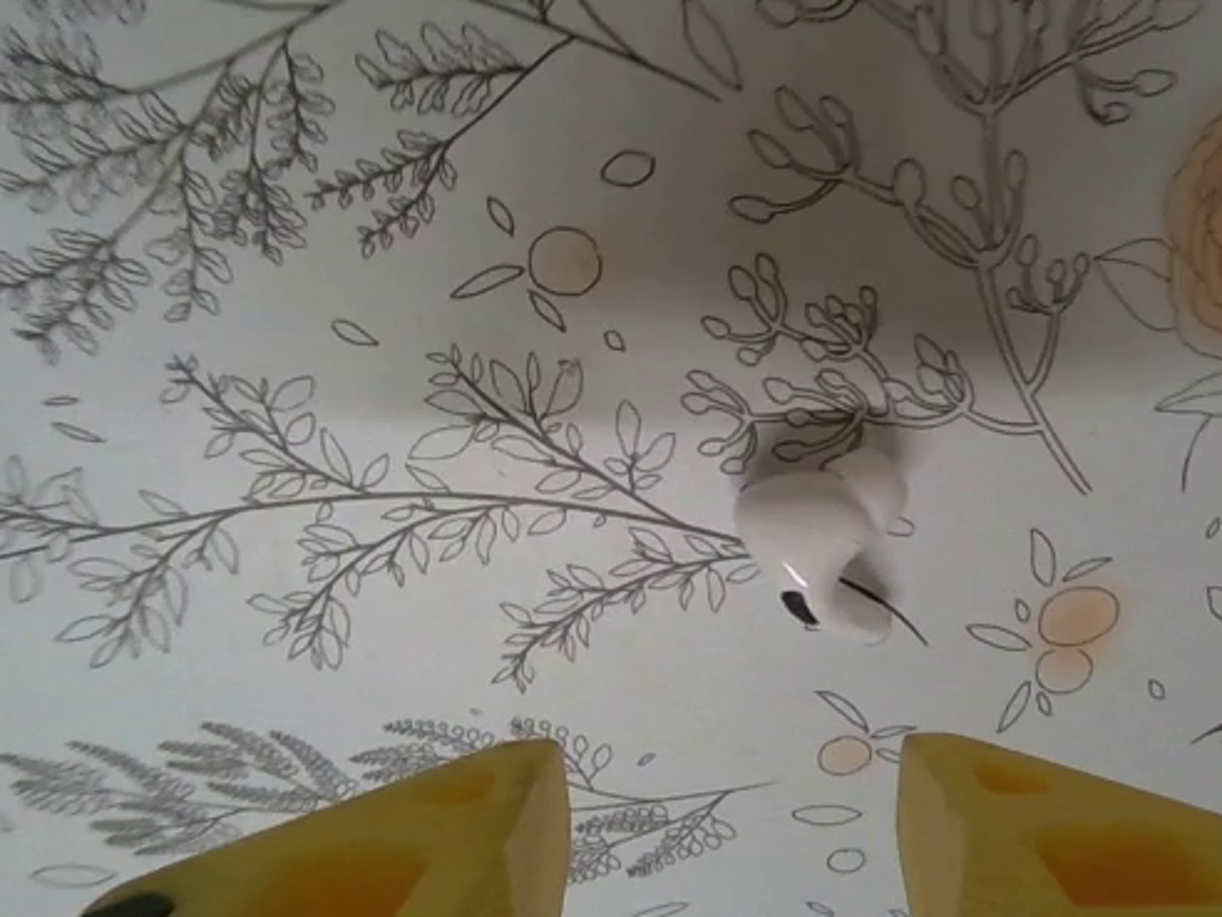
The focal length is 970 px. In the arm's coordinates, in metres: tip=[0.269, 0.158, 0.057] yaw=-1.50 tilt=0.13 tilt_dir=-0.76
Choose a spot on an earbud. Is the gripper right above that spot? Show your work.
Earbud: pixel (805, 523)
Where the gripper would land: (696, 550)
Offset right in the picture: about 0.015 m
Offset up in the picture: about 0.004 m
Picture right, in the arm's axes = (cos(yaw), sin(yaw)) = (cos(-1.50), sin(-1.50)) = (0.071, -0.997)
Picture up, in the arm's axes = (-sin(yaw), cos(yaw)) = (0.997, 0.071)
Move = offset right * picture right + offset up * picture up = 0.015 * (0.071, -0.997) + 0.004 * (0.997, 0.071) = (0.005, -0.015) m
New position = tip + move = (0.269, 0.158) + (0.005, -0.015) = (0.274, 0.143) m
Distance to move = sqrt(0.005^2 + (-0.015)^2) = 0.016 m
Lined up (within 0.02 m)? 0.016 < 0.02, so yes
